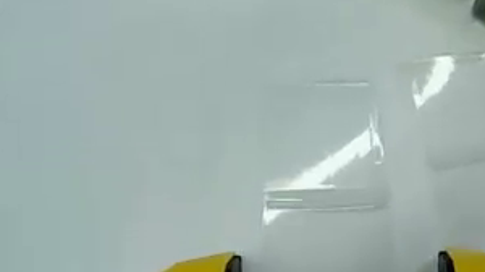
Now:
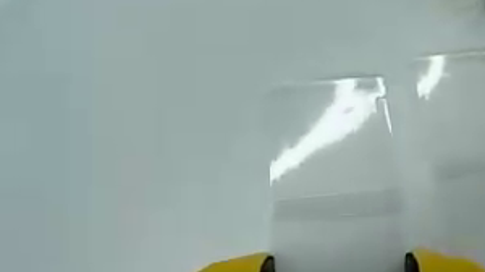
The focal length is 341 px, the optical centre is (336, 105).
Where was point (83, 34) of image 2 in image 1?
[84, 34]
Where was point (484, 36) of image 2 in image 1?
[470, 41]
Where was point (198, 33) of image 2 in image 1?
[200, 35]
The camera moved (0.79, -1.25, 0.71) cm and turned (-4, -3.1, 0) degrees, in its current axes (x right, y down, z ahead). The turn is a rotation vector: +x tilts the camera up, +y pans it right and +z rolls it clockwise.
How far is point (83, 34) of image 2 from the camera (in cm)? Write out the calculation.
Same point in image 1: (84, 34)
Lens distortion: too large to triangulate
Estimated depth ≈ 16.5 cm
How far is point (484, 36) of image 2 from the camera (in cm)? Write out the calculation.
Same point in image 1: (470, 41)
Lens distortion: too large to triangulate
Estimated depth ≈ 17.3 cm
